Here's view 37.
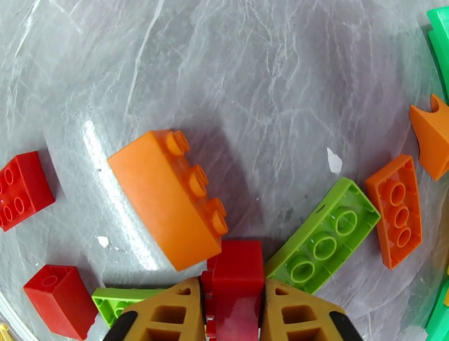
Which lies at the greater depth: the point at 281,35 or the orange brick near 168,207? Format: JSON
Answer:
{"value": "point at 281,35"}
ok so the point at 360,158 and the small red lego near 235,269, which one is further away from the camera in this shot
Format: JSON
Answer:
{"value": "point at 360,158"}
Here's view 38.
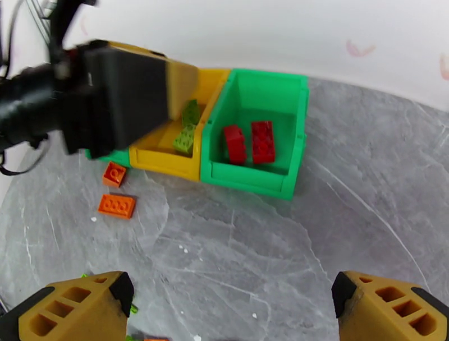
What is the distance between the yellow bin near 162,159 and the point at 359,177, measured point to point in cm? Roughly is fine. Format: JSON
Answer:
{"value_cm": 29}
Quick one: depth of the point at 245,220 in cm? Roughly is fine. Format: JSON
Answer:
{"value_cm": 30}
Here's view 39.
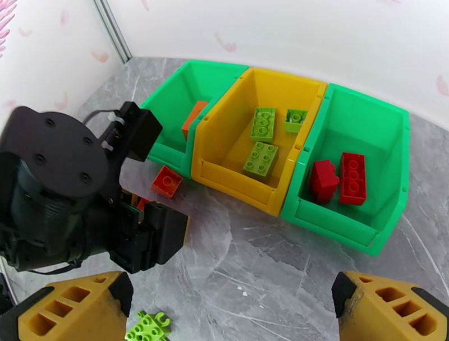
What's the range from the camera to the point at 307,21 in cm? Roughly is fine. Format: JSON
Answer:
{"value_cm": 34}
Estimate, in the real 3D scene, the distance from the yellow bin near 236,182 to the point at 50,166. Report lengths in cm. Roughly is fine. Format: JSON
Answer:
{"value_cm": 20}
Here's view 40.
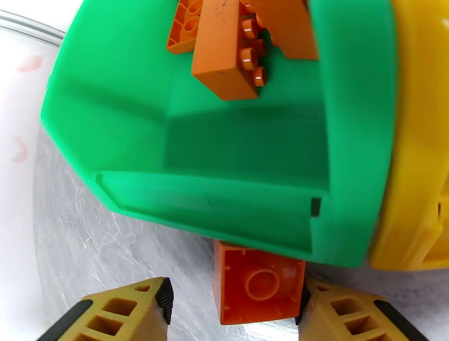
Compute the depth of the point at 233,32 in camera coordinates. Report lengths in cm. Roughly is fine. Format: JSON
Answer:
{"value_cm": 8}
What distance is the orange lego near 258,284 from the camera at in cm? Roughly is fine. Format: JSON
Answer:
{"value_cm": 8}
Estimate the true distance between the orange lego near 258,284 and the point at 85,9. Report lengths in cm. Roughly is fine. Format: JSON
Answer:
{"value_cm": 15}
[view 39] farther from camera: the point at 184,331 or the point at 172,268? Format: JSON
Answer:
{"value": "point at 172,268"}
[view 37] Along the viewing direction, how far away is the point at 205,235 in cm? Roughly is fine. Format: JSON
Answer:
{"value_cm": 8}
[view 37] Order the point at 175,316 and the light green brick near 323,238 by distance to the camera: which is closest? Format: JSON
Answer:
{"value": "point at 175,316"}
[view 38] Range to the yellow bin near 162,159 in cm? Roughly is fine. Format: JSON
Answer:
{"value_cm": 32}
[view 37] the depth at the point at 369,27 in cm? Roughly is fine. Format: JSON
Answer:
{"value_cm": 10}
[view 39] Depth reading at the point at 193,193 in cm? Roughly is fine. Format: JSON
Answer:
{"value_cm": 32}
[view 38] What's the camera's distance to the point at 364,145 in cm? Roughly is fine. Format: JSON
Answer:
{"value_cm": 33}
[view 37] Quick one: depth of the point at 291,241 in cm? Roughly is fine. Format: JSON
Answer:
{"value_cm": 11}
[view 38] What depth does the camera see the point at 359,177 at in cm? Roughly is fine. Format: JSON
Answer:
{"value_cm": 31}
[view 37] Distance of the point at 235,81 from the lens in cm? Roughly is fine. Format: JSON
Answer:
{"value_cm": 10}
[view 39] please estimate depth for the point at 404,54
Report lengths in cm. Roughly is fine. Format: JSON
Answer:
{"value_cm": 27}
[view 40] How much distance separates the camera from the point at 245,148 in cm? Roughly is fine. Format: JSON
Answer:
{"value_cm": 11}
